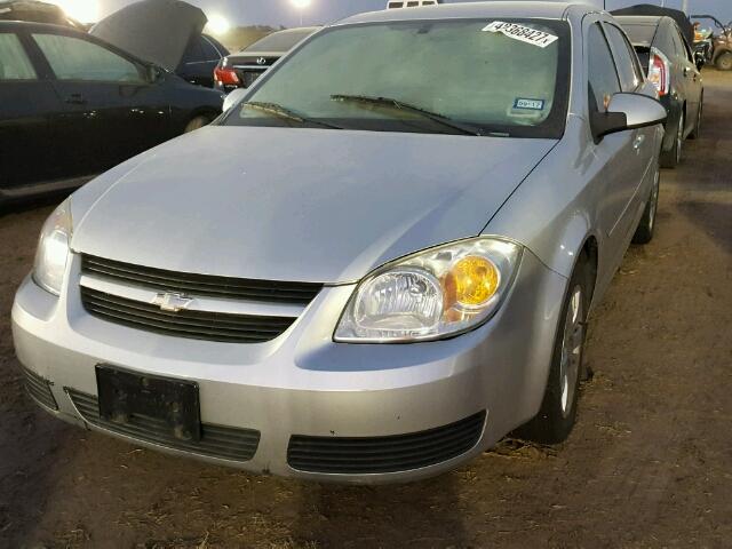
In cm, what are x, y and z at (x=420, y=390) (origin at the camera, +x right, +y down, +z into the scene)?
(14, 30, 195)

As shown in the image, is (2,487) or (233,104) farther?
(233,104)

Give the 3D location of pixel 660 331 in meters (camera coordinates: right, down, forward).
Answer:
(1.45, 0.28, 3.75)

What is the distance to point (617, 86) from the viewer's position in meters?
3.83

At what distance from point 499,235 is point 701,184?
19.0 feet

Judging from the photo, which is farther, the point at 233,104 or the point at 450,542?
the point at 233,104

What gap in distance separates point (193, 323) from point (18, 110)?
4098mm

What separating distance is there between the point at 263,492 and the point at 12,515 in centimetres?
77

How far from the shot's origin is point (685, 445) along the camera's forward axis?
2.70 meters

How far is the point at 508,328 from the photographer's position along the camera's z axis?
2096 millimetres

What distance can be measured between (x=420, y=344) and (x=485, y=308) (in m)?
0.21

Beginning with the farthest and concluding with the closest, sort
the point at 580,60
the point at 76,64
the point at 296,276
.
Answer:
1. the point at 76,64
2. the point at 580,60
3. the point at 296,276

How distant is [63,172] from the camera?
576 centimetres

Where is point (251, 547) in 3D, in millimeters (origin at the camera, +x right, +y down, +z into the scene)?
(-330, 784, 2193)

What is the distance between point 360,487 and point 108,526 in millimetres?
784

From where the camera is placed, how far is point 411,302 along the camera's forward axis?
2.06 meters

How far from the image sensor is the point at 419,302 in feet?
6.78

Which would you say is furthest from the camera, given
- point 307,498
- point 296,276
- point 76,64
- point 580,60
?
point 76,64

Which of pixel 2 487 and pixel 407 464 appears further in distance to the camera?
pixel 2 487

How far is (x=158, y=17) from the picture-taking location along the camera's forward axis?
28.2ft

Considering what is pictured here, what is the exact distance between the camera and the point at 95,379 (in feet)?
7.06

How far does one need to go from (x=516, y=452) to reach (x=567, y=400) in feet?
0.85

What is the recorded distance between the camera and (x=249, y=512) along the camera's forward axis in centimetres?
236
